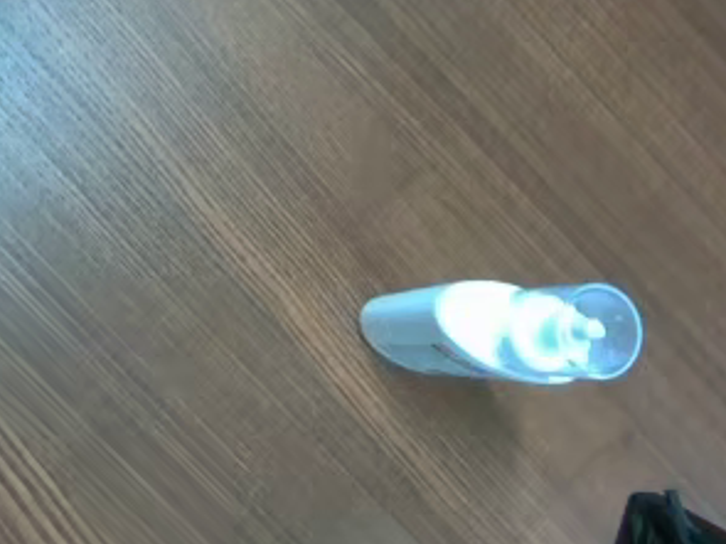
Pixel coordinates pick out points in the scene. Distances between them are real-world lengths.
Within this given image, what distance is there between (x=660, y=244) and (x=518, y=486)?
0.147 metres

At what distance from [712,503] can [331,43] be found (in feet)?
0.985

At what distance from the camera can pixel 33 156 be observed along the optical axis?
340 mm

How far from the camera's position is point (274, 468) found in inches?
14.29

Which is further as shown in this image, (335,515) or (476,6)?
(476,6)

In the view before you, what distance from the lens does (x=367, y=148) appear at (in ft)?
1.292

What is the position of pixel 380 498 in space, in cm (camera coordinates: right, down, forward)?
(0.6, 10.5, 37.8)

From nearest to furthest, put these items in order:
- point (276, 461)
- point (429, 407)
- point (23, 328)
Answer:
1. point (23, 328)
2. point (276, 461)
3. point (429, 407)

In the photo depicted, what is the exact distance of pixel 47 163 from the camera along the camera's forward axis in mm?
342

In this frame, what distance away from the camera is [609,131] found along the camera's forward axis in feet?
1.440

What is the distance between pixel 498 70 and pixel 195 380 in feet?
0.721

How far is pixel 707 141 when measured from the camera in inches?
18.05

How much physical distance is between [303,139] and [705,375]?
0.788ft

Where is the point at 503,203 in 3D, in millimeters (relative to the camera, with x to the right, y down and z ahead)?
(68, -35, 415)

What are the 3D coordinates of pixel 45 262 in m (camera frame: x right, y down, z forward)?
(-0.141, -0.004, 0.338)

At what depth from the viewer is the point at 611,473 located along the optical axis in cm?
41.9

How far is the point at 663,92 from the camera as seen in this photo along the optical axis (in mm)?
453

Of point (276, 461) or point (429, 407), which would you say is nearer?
point (276, 461)

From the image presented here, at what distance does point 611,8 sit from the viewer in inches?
17.65

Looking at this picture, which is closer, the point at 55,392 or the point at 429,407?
the point at 55,392

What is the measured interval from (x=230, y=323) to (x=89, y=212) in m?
0.081

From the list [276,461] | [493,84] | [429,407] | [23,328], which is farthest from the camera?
[493,84]

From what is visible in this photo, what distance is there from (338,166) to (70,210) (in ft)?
0.422
